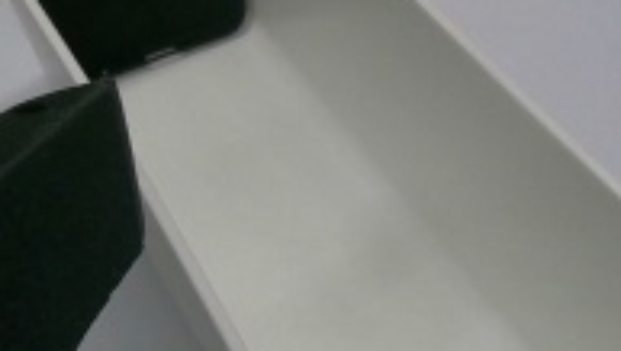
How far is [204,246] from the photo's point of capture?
0.259m

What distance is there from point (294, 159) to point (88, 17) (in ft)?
0.314

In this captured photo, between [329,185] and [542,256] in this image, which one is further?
[329,185]

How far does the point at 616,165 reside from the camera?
0.277 meters

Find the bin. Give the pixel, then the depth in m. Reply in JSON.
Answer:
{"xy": [435, 262], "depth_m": 0.249}

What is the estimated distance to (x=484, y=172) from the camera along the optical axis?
207 millimetres

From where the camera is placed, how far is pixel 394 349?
0.761 ft

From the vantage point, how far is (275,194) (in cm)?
27.0

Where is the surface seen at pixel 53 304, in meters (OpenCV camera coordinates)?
(-0.026, 0.013, 0.079)

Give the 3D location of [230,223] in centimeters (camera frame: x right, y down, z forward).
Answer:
(-2.8, 1.7, 26.3)

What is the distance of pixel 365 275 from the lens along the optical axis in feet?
0.814

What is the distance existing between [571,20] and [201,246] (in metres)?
0.208

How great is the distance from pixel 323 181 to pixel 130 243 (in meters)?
0.182

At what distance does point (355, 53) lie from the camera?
0.807ft

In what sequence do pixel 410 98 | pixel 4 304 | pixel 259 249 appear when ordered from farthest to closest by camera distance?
pixel 259 249, pixel 410 98, pixel 4 304

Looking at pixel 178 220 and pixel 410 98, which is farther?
pixel 178 220

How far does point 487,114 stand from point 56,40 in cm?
11.3

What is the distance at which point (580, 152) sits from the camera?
165 mm
